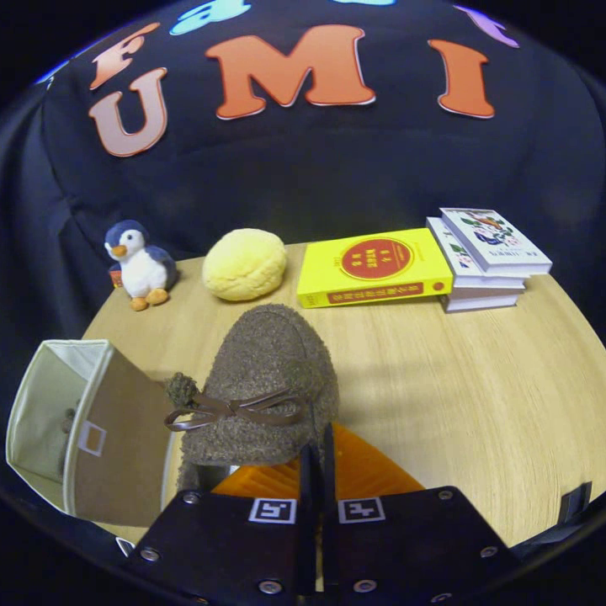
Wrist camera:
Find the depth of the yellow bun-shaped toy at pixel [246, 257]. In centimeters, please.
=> ~49 cm
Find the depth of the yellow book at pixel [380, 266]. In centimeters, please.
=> ~49 cm
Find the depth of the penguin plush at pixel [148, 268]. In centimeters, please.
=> ~55 cm
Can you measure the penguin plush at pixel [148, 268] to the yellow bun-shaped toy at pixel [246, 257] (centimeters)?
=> ~27 cm
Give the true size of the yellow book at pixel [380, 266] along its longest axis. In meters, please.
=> ~0.27 m
